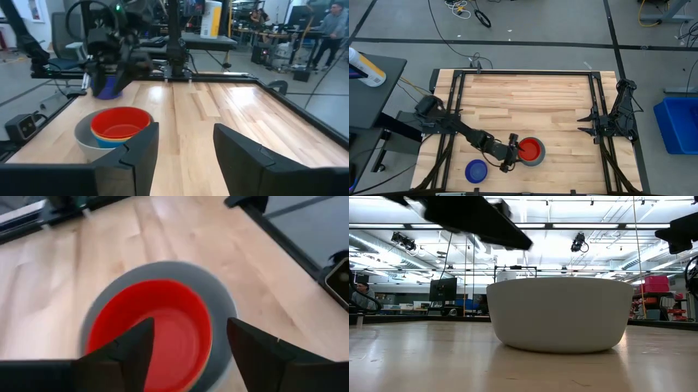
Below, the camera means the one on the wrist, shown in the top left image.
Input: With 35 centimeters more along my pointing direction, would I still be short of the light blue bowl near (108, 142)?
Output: No
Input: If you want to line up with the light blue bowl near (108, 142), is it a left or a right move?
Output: Left
